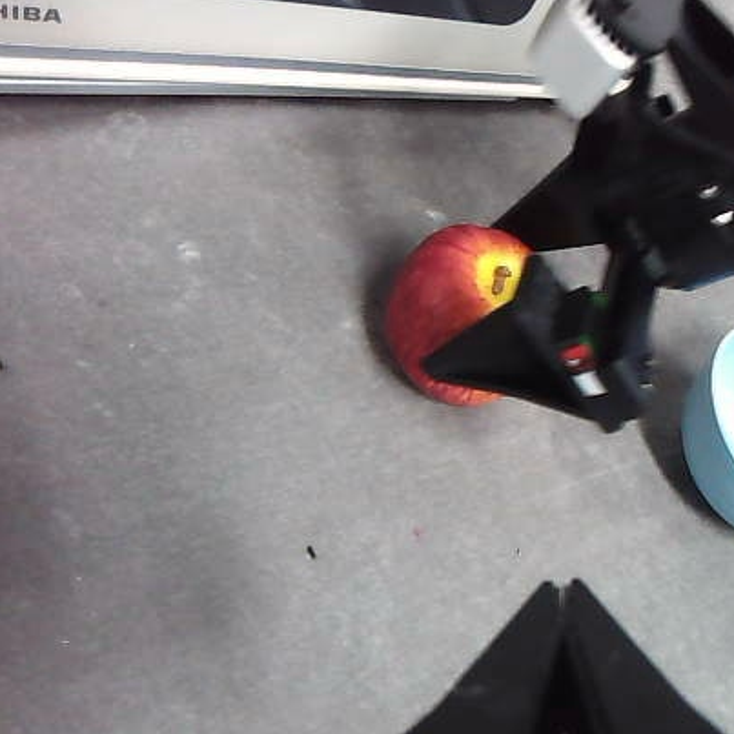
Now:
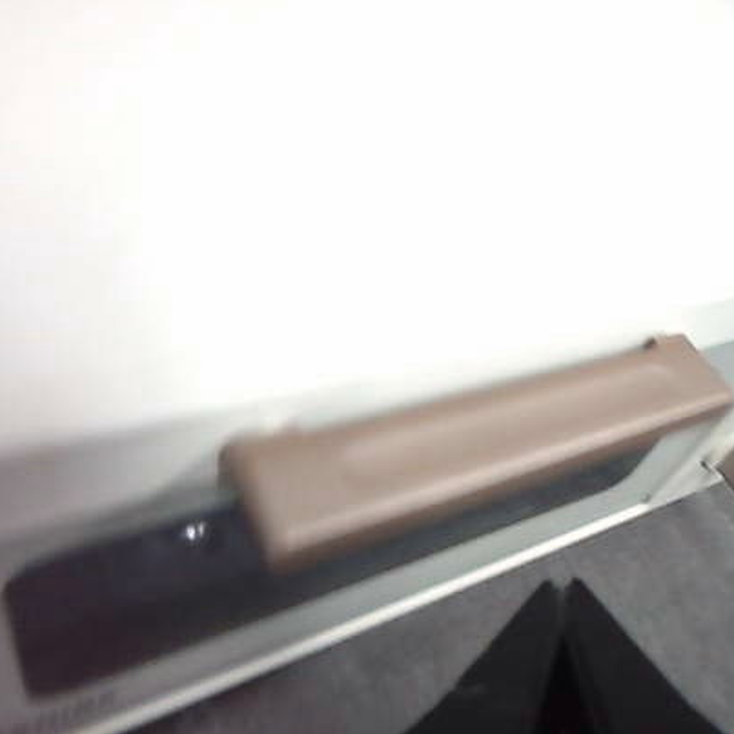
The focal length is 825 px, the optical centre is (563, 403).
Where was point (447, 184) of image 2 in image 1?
out of view
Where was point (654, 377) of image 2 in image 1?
out of view
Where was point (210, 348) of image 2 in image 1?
out of view
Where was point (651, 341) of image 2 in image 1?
out of view
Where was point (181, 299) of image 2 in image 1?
out of view
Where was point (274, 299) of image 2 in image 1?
out of view
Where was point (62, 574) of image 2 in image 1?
out of view
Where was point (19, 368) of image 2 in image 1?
out of view
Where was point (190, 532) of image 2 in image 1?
out of view
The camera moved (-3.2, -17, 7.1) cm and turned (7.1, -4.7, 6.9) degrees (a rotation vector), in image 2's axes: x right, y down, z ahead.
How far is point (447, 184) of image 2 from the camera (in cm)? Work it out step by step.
In image 1: out of view, so can't triangulate
Depth ≈ 22.4 cm
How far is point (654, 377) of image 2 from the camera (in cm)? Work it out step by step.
In image 1: out of view, so can't triangulate
Depth ≈ 22.8 cm
